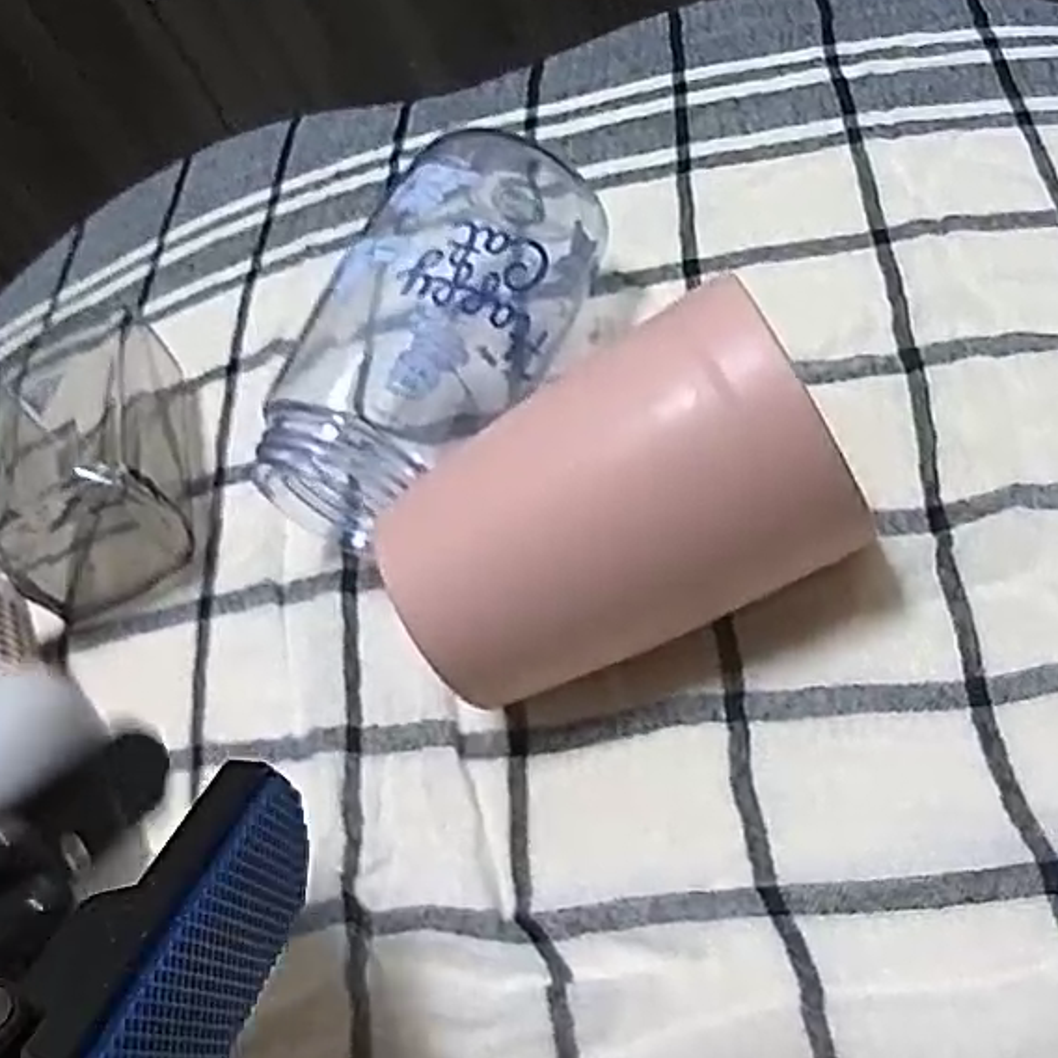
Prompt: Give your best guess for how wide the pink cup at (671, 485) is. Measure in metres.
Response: 0.065 metres

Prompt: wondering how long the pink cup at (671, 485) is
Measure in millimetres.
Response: 105 millimetres

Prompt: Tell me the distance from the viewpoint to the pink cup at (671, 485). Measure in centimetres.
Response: 25.0 centimetres

